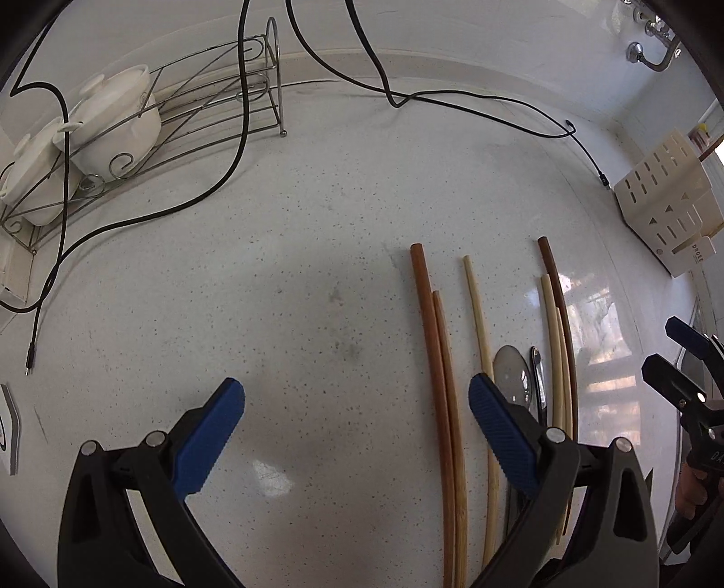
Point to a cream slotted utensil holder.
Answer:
[661,204]

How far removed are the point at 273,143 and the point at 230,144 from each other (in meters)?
0.04

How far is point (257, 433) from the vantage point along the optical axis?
13.0 cm

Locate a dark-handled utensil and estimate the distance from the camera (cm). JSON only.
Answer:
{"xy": [539, 380], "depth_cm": 15.4}

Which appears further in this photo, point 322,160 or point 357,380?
point 322,160

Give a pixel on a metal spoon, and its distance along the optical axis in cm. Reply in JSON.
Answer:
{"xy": [512, 369], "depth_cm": 15.4}

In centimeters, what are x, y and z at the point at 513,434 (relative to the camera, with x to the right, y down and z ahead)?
(4.9, 4.1, 7.0)

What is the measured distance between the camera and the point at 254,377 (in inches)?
5.48

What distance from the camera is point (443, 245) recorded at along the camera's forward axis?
17.7 centimetres

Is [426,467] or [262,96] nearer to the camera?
[426,467]

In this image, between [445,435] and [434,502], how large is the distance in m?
0.04

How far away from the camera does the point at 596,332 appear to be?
0.17m

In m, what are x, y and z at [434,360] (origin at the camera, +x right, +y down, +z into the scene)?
(0.043, 0.032, 0.150)

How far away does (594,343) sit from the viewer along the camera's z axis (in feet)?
0.56

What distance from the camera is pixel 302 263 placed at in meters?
0.16

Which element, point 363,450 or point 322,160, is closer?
point 363,450

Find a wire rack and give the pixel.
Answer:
[181, 122]

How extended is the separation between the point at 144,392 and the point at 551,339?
0.899 ft

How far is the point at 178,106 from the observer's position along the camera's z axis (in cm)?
18.4

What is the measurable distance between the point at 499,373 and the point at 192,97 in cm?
35.9

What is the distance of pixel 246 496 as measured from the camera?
117mm
